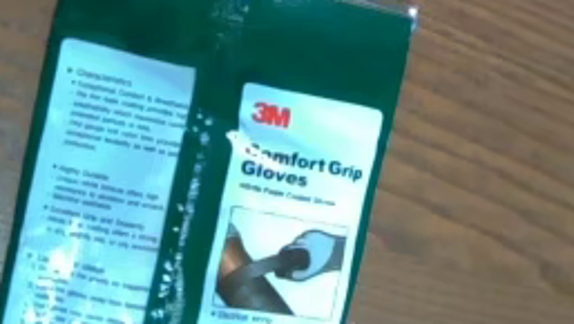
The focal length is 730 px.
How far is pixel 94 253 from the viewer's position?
265 mm

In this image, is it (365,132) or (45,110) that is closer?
(45,110)

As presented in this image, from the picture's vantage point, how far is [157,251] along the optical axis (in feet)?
0.888

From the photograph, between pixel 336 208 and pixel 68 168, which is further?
pixel 336 208

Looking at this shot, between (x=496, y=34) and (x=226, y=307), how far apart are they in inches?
6.52

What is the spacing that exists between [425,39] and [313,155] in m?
0.074

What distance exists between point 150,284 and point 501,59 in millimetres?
180

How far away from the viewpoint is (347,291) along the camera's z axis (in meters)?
0.302

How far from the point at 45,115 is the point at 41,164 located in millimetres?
18

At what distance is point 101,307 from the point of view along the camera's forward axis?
0.877ft

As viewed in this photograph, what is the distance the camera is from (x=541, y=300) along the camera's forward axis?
34.9cm

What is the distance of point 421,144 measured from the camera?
0.319m

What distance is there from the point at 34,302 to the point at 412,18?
186mm

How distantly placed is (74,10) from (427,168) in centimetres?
16.3

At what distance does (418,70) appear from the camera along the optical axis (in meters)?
0.314

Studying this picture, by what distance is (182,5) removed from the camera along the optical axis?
268mm

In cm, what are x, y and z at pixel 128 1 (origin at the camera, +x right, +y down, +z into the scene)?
(-5.9, -6.0, 26.3)

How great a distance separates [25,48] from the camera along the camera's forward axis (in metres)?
0.260

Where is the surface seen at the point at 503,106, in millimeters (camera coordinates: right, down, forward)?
(95, -25, 329)

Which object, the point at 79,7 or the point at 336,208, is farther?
the point at 336,208

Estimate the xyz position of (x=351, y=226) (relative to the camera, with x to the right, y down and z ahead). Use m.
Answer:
(0.025, 0.026, 0.298)
